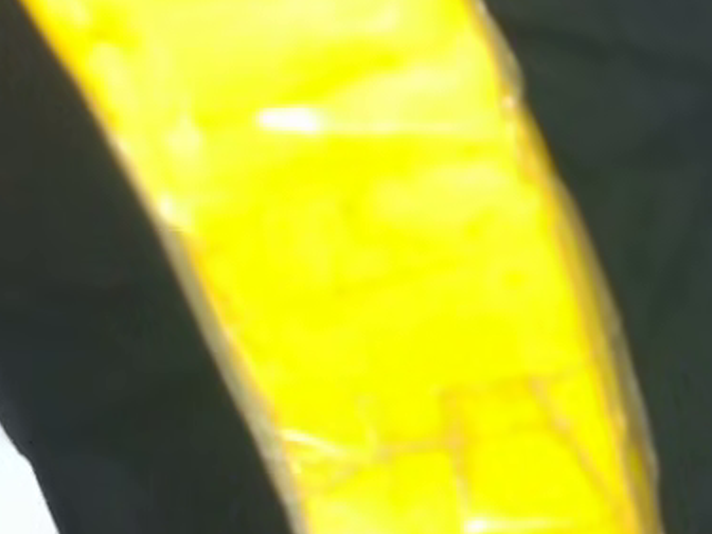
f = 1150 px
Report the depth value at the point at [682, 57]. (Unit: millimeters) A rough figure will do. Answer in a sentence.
It's about 309 millimetres away.
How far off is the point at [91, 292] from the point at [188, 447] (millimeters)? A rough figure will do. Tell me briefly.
Close to 54 millimetres.
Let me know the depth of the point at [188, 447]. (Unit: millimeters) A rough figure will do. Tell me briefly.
Estimated at 347 millimetres.
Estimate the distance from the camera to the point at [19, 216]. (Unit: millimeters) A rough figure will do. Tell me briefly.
Maybe 351 millimetres.
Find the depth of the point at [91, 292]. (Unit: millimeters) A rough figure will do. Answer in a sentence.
The point at [91, 292] sits about 349 millimetres away.
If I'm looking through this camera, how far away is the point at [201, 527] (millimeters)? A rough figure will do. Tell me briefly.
About 348 millimetres.
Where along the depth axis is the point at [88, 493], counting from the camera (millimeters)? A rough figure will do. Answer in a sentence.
Its depth is about 355 millimetres.
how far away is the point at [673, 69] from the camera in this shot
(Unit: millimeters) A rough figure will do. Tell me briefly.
310 millimetres or so.
